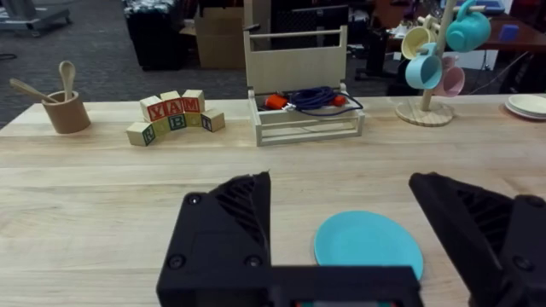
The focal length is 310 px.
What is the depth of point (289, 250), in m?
0.352
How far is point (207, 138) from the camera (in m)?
0.544
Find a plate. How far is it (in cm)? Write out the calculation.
Pixel: (361, 239)
Edges: (316, 234), (419, 248)
Span in the image = √((419 − 316)² + (248 − 234)²) = 104 px
True span ≈ 11.3 cm
Distance = focal length × true span / span in the image = 310 × 11.3 / 104 = 33.7 cm
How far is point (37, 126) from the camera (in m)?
0.586
